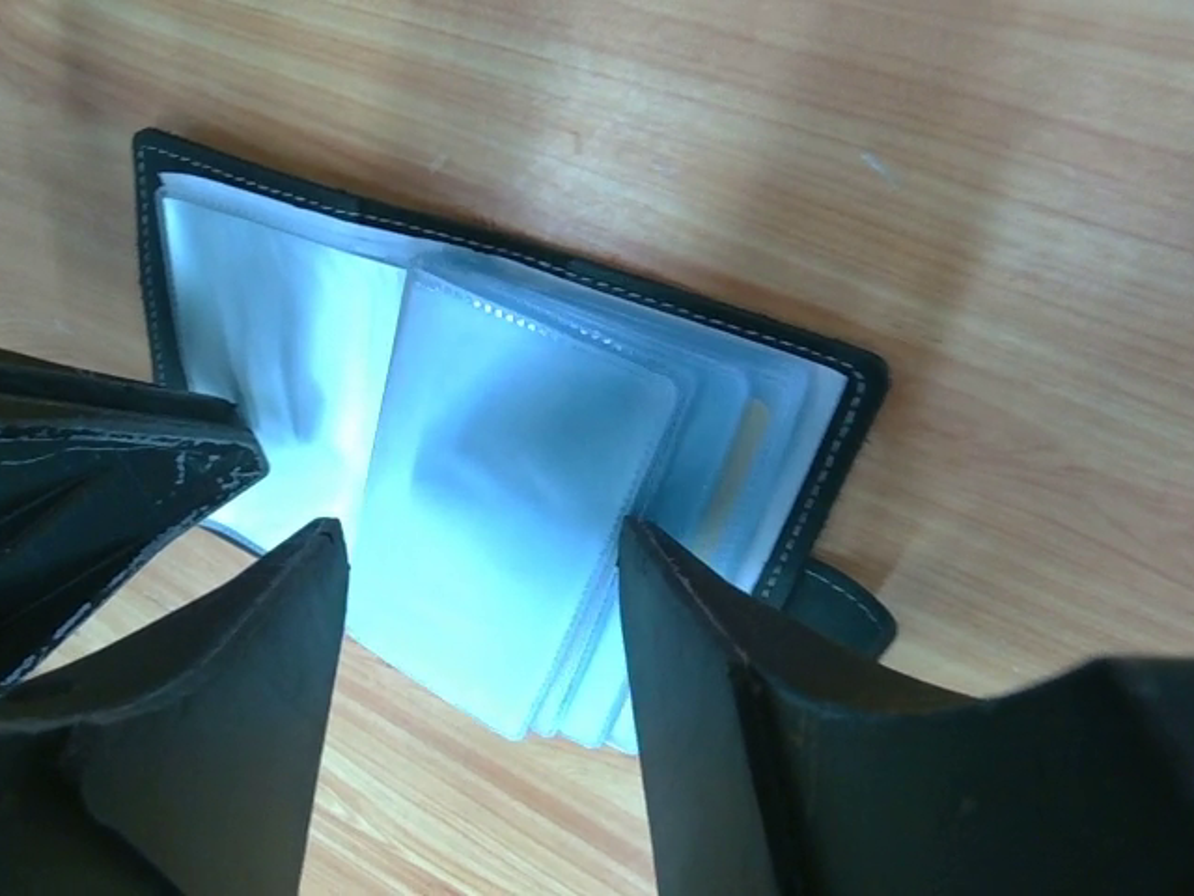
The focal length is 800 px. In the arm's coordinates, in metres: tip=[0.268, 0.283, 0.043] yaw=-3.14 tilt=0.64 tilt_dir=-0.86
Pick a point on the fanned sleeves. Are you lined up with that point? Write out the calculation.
Fanned sleeves: at (515, 467)
Spot straight below the gripper: (477, 510)
Offset right in the picture ≈ 0.008 m
Offset up in the picture ≈ 0.011 m
Picture right, in the arm's axes = (cos(yaw), sin(yaw)) = (cos(-3.14), sin(-3.14)) = (-1.000, -0.002)
Picture up, in the arm's axes = (-sin(yaw), cos(yaw)) = (0.002, -1.000)
Move = offset right · picture right + offset up · picture up = 0.008 · (-1.000, -0.002) + 0.011 · (0.002, -1.000) = (-0.008, -0.011) m
New position = tip + move = (0.268, 0.283) + (-0.008, -0.011) = (0.260, 0.272) m
Distance to move = √((-0.008)² + (-0.011)²) = 0.014 m
Lined up (within 0.02 m)? 0.014 < 0.02, so yes
